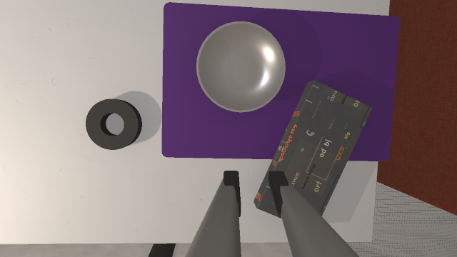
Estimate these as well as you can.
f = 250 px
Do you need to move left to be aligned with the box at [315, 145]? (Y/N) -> N
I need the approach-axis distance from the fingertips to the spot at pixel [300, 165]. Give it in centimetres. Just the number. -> 20.0
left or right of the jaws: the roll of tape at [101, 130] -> left
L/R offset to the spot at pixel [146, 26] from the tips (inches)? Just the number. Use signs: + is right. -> -5.2
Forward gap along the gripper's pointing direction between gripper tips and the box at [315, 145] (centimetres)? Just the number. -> 20.8
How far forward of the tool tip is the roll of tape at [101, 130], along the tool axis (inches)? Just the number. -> 7.9
